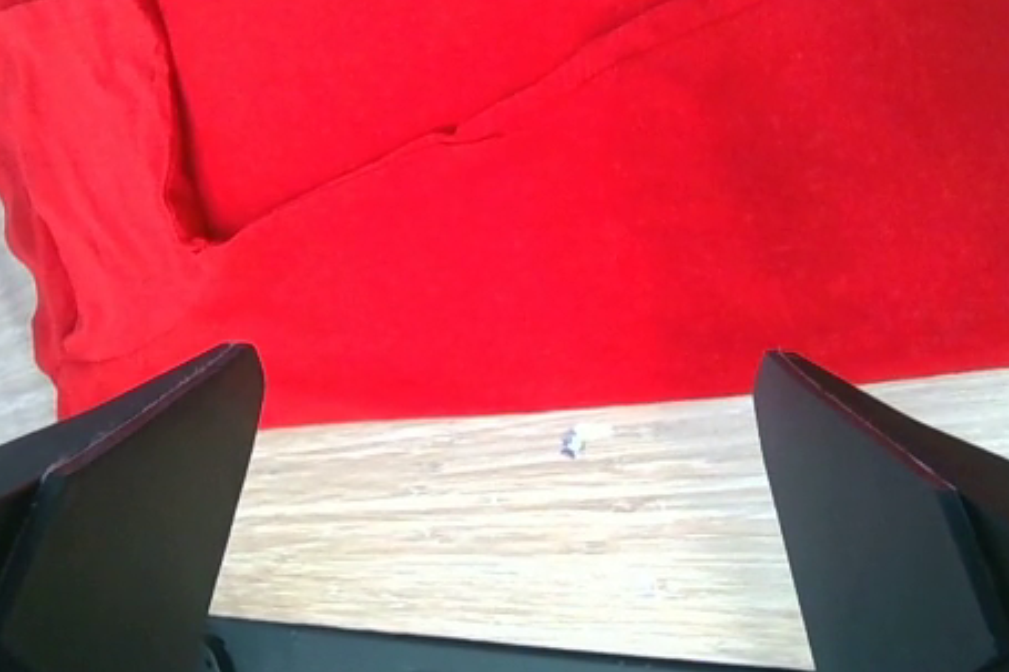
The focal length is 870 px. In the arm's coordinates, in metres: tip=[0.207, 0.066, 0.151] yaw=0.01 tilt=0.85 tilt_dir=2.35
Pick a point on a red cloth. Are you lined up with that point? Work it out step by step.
Red cloth: pixel (482, 67)
Spot straight below the gripper: (797, 203)
Error right in the image ≈ -0.117 m
Error up in the image ≈ 0.031 m
Image right, in the arm's axes = (cos(yaw), sin(yaw)) = (cos(0.01), sin(0.01)) = (1.000, 0.010)
Image up, in the arm's axes = (-sin(yaw), cos(yaw)) = (-0.010, 1.000)
Move = error right · image right + error up · image up = -0.117 · (1.000, 0.010) + 0.031 · (-0.010, 1.000) = (-0.117, 0.030) m
Goal = tip + move = (0.207, 0.066) + (-0.117, 0.030) = (0.090, 0.096) m
Distance to move = √((-0.117)² + 0.030²) = 0.121 m
Lined up (within 0.02 m)? 0.121 ≥ 0.02, so no
